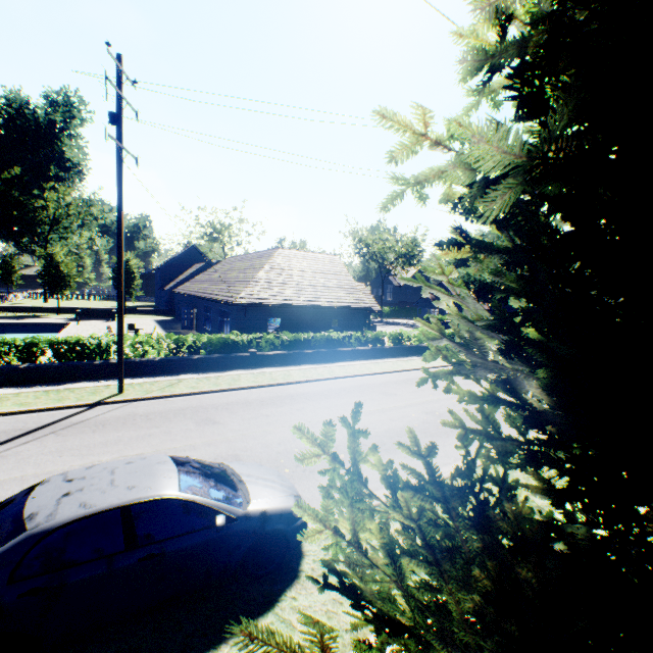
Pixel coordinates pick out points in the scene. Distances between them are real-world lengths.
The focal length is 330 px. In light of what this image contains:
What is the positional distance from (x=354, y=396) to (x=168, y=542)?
10521mm

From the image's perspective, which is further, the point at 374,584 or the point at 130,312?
the point at 130,312

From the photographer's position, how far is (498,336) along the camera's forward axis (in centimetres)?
220

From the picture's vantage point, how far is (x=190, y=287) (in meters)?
35.7

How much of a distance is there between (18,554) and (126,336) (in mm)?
13440

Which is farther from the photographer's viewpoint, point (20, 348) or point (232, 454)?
point (20, 348)

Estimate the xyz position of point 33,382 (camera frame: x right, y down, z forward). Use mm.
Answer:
(-11827, 2242, 13164)

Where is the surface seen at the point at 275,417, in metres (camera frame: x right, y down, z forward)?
(-1.75, 3.16, 11.30)

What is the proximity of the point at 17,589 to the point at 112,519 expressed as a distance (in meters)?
0.93

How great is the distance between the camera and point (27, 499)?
4.16 meters

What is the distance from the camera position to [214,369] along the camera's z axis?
16.9m

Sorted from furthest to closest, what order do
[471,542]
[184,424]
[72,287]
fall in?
[72,287]
[184,424]
[471,542]

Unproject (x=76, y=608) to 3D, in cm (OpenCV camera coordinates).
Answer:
(-281, 316, 366)

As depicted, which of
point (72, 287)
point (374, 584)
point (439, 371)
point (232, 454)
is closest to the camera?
point (374, 584)

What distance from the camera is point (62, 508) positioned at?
393 cm

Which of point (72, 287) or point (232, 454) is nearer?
point (232, 454)

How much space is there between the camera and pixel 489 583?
66.7 inches

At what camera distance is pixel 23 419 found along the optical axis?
394 inches

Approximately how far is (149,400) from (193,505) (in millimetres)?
9182

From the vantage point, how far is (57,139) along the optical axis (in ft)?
174

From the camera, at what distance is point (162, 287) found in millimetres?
53000

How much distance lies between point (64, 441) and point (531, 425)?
11141 mm

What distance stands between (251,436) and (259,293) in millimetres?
13119
